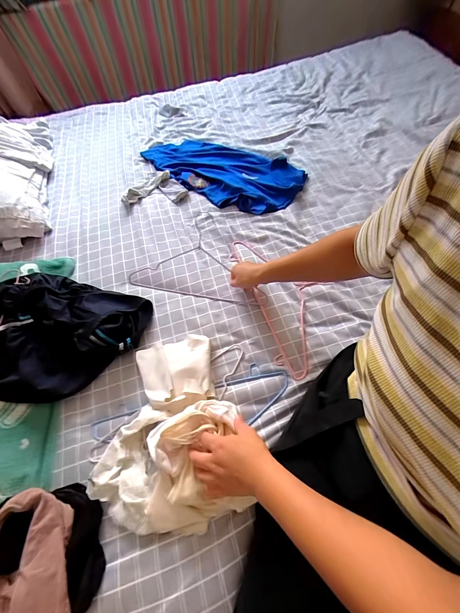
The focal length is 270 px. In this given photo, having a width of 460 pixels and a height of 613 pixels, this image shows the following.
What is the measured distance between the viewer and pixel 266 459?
0.377 meters

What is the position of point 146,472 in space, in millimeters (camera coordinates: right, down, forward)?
(-163, 323, 520)

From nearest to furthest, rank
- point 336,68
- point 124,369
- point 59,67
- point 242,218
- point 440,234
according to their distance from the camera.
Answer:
point 440,234 < point 124,369 < point 242,218 < point 336,68 < point 59,67

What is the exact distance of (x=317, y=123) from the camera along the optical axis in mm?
1086

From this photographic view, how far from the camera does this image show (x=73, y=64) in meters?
1.583

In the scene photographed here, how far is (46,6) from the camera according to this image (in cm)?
134.2

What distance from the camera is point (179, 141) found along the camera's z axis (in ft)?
3.687

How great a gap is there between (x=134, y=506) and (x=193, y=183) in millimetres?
908

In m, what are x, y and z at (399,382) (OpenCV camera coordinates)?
(0.148, 0.066, 0.233)

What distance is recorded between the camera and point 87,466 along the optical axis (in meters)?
0.543

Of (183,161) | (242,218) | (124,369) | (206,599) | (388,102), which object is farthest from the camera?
(388,102)

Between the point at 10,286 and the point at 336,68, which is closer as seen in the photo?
the point at 10,286

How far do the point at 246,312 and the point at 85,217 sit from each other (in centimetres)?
64.6

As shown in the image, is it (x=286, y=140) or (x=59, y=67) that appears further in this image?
(x=59, y=67)

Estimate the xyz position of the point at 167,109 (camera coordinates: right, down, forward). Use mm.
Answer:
(-294, -926, 1251)

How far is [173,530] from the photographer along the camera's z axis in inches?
18.51

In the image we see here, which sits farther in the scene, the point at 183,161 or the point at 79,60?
the point at 79,60

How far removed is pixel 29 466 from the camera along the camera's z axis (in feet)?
1.744

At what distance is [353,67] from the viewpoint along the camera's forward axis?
133.8 centimetres

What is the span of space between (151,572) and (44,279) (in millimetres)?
676

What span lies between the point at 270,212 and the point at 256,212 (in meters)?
0.044

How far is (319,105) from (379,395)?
1.361m

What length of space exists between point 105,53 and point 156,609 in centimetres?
240.3
